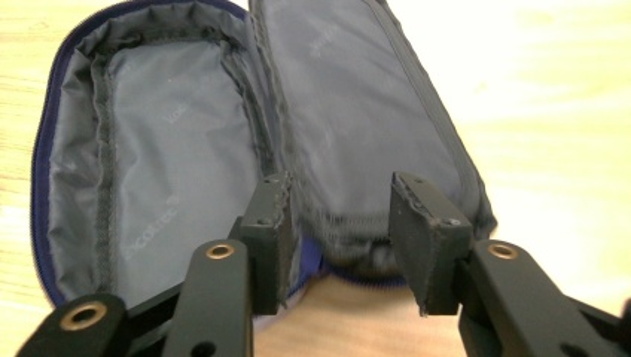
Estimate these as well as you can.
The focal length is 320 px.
### What distance is there between pixel (485, 139) and pixel (604, 253)? Use mm.
77mm

### Is pixel (485, 139) nearer to the camera than pixel (554, 256), or the other way round?
pixel (554, 256)

### How long would a straight line from pixel (247, 149) to pixel (72, 232) be? Use mm.
111mm

### I'm trying to tell which is farther from the camera, pixel (247, 149) or pixel (604, 253).
pixel (247, 149)

### From this vantage point, how far off is pixel (320, 164)? Use mm.
175mm

### Report the depth value at pixel (72, 232). Use mm.
185mm

### Depth of pixel (502, 188) from the viewer? Use mm.
171mm

